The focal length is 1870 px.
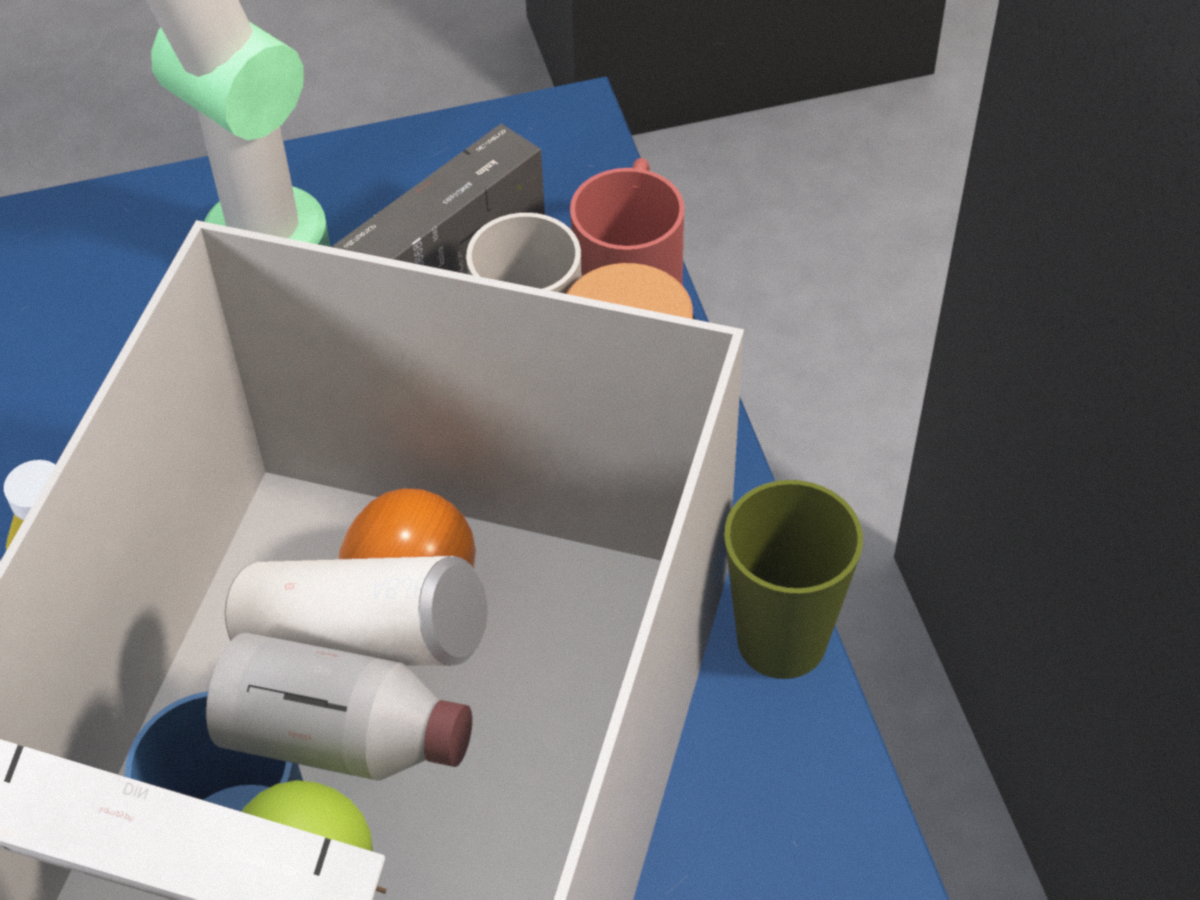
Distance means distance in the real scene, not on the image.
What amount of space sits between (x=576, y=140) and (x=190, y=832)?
0.72 metres

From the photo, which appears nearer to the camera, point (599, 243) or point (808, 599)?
point (808, 599)

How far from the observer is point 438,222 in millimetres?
1176

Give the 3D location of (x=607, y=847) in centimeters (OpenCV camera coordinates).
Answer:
(0.3, 18.1, 85.3)

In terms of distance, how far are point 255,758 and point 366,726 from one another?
155 mm

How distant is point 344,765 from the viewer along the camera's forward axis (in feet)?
2.92

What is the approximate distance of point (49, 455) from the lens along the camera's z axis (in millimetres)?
1184

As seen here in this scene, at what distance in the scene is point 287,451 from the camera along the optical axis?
114.4cm

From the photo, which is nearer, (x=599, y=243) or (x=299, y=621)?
(x=299, y=621)

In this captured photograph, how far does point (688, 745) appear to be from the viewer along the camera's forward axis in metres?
1.05

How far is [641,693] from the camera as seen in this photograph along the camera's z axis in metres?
0.86

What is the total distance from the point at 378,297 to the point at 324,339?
5.9 cm

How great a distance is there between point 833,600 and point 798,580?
0.257ft

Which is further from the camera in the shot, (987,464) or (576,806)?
(987,464)

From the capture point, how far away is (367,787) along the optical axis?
103.5cm

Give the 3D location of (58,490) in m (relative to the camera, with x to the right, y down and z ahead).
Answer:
(-0.260, 0.019, 0.900)

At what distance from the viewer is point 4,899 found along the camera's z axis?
3.070 ft

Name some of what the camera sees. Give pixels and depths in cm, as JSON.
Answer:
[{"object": "bottle", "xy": [330, 709], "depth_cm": 88.2}, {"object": "can", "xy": [365, 606], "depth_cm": 90.6}]
